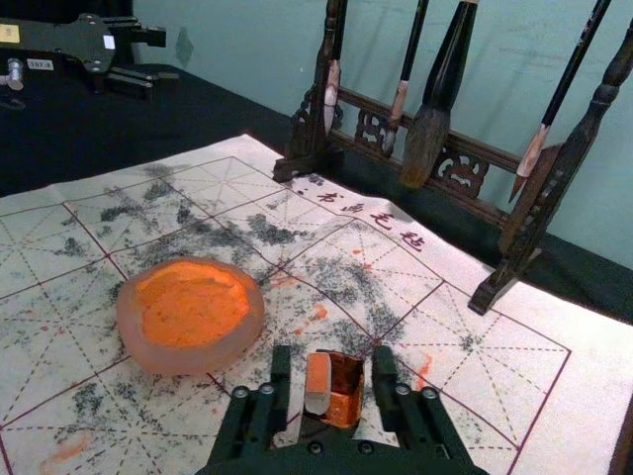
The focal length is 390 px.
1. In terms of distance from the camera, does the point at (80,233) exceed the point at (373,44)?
No.
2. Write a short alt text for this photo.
A robot gripper over a stained white calligraphy mat with a dish of orange paste and a rack of hanging brushes.
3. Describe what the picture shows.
A dark gripper is at the bottom of the view with a small orange-and-pale object between its fingers, above a white mat with grid lines and dark smudges, with a round dish of orange paste on the left and a carved dark rack of brushes at the upper right.
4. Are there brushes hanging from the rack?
Yes, several brushes hang there.
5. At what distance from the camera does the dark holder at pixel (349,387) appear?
20.4 cm.
